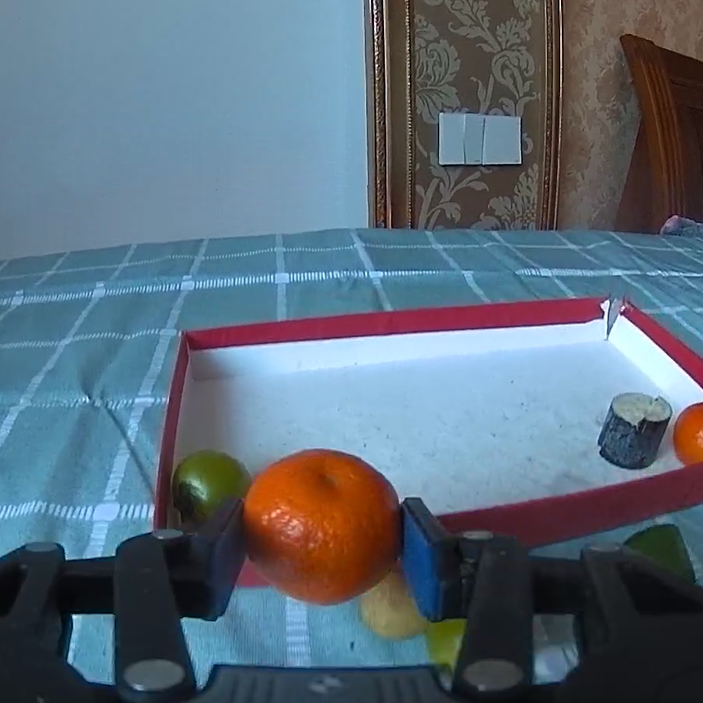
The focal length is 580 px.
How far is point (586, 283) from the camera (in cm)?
53.7
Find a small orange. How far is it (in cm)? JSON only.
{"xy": [318, 513], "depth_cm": 13.0}
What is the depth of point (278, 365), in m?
0.374
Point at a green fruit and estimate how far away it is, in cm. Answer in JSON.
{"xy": [206, 478], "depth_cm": 23.9}
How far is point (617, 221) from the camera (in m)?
1.165
